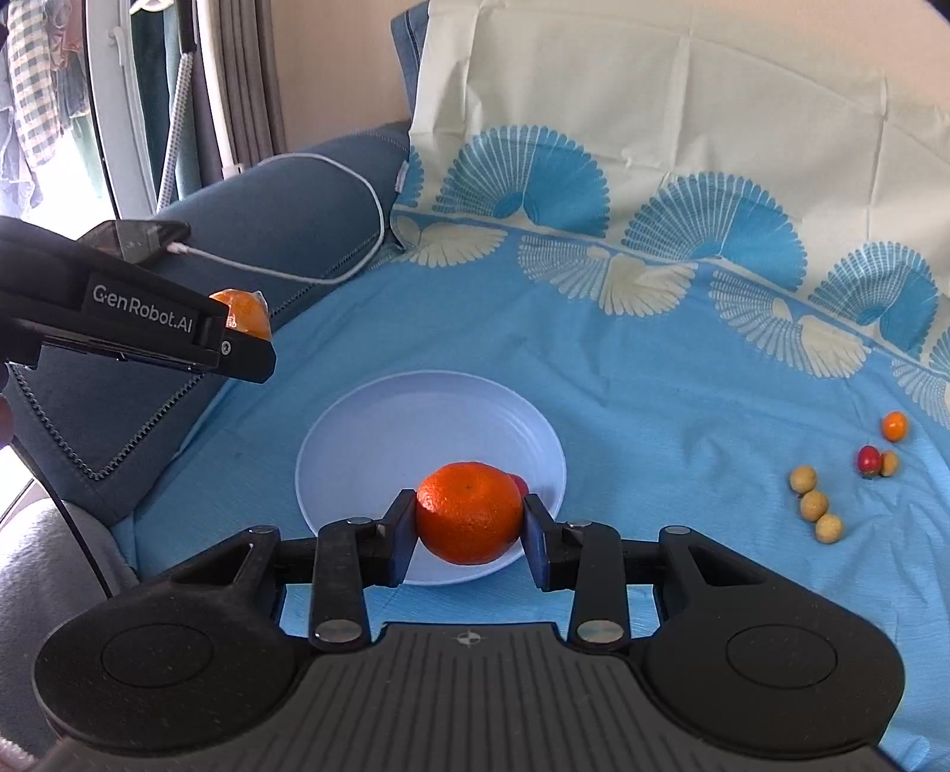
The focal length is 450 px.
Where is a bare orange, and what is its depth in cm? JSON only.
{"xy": [469, 512], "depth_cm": 12.0}
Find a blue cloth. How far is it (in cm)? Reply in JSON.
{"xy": [683, 386], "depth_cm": 40.6}
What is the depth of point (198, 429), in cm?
36.0
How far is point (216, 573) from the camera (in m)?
0.072
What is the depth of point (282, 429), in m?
0.363
